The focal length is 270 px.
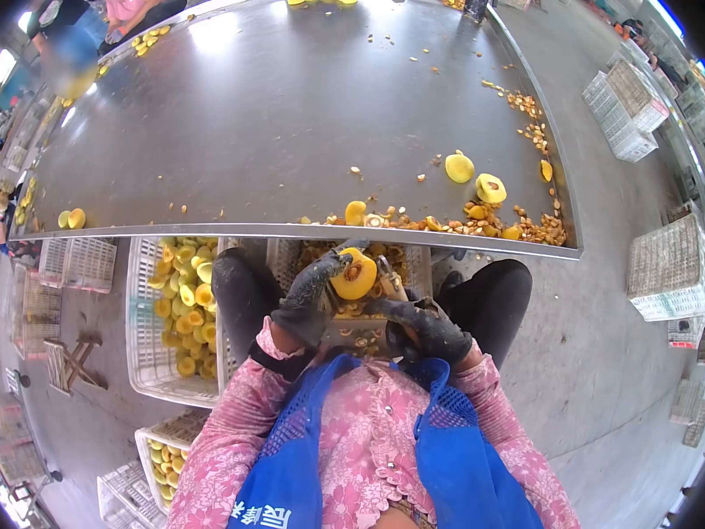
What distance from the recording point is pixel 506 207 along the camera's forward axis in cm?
46.8

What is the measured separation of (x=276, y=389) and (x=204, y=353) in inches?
22.94

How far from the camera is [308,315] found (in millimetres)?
317

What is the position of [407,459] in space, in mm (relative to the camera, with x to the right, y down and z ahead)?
(52, 177, 196)

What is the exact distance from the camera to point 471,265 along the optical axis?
0.836 meters

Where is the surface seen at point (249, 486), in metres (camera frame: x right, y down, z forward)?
(-0.089, 0.194, 0.164)

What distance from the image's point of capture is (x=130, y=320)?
0.577m

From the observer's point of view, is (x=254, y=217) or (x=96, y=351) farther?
(x=96, y=351)

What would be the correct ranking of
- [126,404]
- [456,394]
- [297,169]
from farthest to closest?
1. [126,404]
2. [297,169]
3. [456,394]

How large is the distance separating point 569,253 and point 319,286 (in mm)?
476

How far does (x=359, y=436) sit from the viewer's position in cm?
21.9

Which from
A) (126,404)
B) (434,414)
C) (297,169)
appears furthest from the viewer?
(126,404)

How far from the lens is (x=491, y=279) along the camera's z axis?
0.435m

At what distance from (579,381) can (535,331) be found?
0.384 meters

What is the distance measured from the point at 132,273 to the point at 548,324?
141.6cm

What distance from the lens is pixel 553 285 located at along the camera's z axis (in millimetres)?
818

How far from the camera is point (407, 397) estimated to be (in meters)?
0.288

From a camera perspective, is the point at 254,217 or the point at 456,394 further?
the point at 254,217

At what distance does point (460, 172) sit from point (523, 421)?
3.026 ft

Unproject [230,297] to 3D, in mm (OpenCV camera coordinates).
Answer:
(-196, 53, 403)

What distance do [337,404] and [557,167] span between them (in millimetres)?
647

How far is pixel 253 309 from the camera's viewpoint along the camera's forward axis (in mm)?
414

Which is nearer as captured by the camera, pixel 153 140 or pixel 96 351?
pixel 153 140
